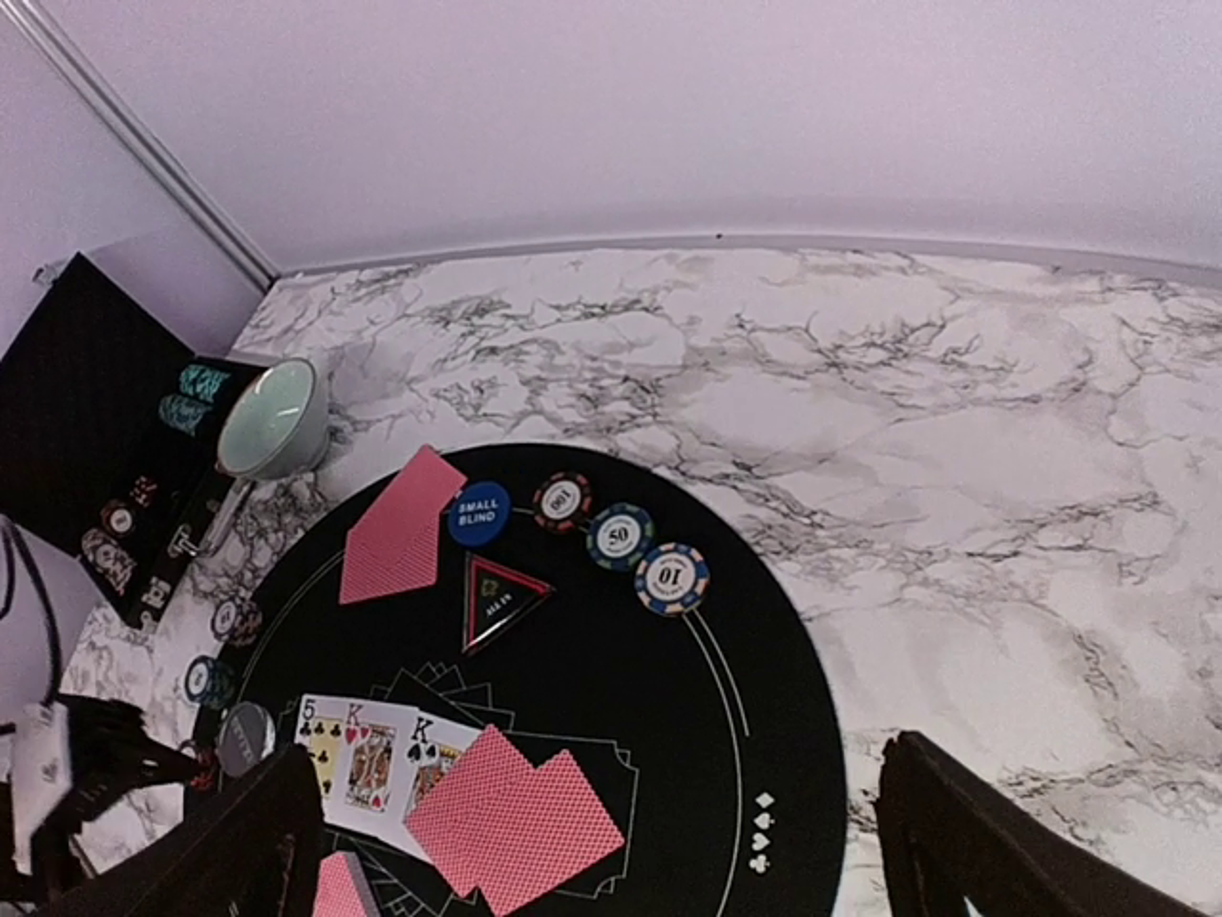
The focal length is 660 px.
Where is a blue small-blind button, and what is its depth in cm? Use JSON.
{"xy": [480, 512], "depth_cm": 44.3}
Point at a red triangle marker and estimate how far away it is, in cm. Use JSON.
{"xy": [501, 598], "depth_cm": 39.8}
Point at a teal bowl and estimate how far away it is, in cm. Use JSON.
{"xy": [270, 419], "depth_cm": 55.6}
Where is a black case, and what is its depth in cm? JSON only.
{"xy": [86, 409], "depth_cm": 61.3}
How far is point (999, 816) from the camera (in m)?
0.064
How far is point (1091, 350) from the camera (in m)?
0.332
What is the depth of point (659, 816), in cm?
29.9
